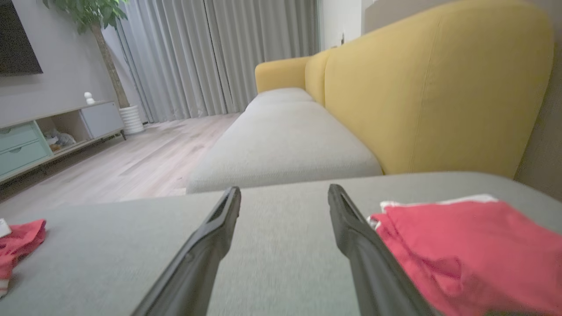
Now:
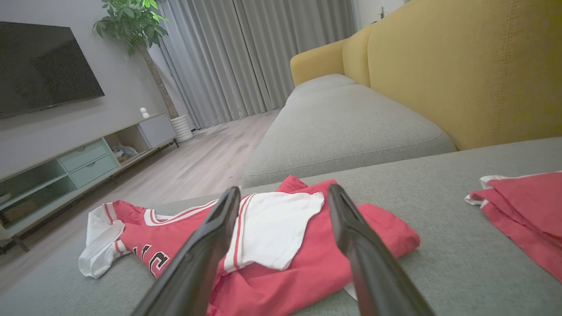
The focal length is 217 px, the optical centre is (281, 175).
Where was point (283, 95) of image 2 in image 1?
[246, 99]
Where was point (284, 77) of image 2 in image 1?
[248, 81]
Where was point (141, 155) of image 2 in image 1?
[80, 144]
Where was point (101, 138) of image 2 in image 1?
[32, 121]
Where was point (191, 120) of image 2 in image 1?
[144, 112]
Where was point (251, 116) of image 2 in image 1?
[211, 116]
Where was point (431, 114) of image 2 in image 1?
[367, 139]
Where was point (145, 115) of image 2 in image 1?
[90, 100]
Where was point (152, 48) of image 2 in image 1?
[106, 30]
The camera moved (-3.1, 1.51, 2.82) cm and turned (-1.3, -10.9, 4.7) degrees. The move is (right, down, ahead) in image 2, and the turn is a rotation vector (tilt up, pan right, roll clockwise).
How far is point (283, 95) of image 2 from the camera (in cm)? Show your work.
In image 1: (246, 99)
Lens distortion: small
Corrected for the turn = (246, 99) rotated by (1.3, 10.9, -4.7) degrees = (281, 96)
Parallax in x = 281 - 283 = -2 px, too small to triangulate
Depth ≈ 349.9 cm
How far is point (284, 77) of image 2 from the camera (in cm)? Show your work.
In image 1: (248, 81)
Lens distortion: small
Corrected for the turn = (248, 81) rotated by (1.3, 10.9, -4.7) degrees = (282, 78)
Parallax in x = 282 - 284 = -2 px, too small to triangulate
Depth ≈ 337.5 cm
